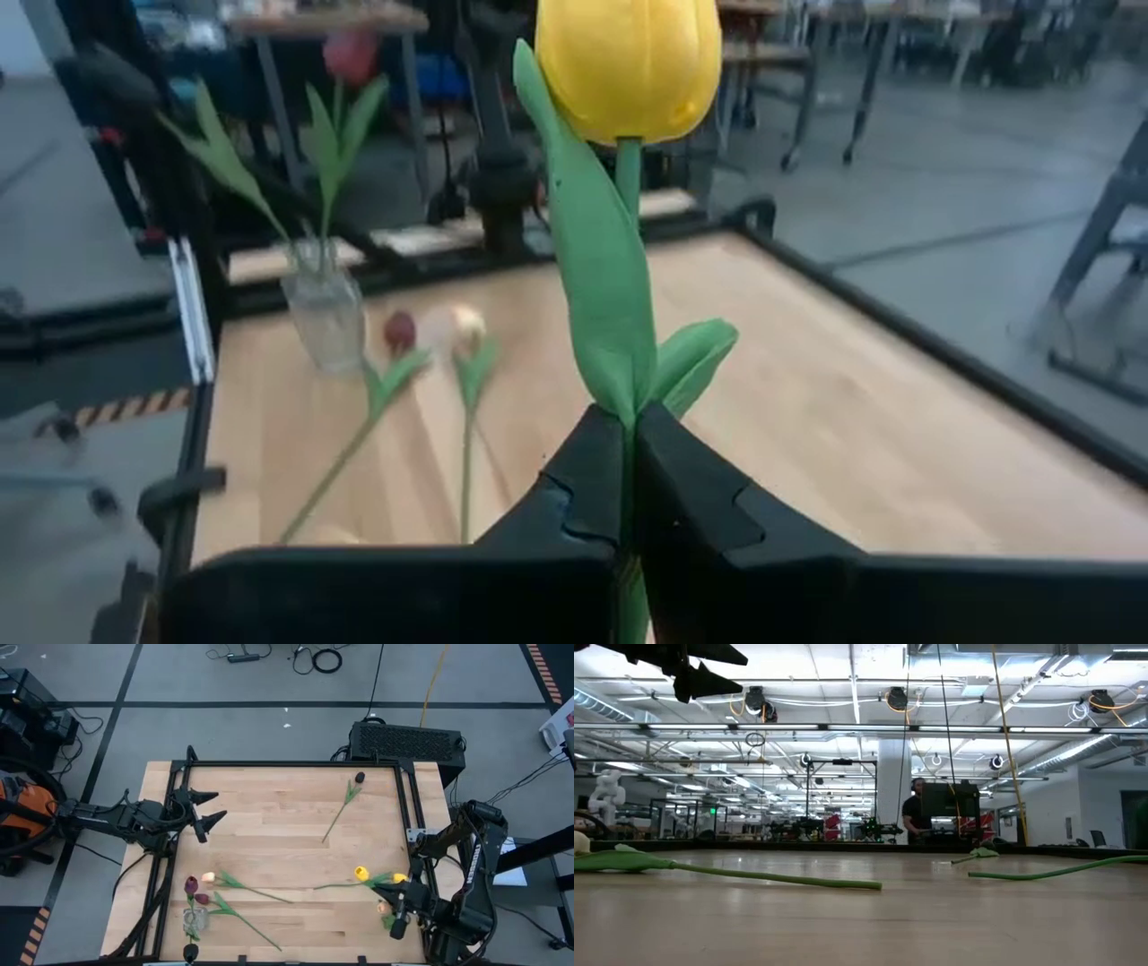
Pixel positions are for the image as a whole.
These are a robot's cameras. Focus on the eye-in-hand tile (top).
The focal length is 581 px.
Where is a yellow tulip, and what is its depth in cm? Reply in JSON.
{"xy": [626, 65], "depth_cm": 9.9}
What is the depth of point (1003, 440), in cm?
54.1
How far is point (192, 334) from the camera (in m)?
0.598
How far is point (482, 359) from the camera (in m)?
0.607
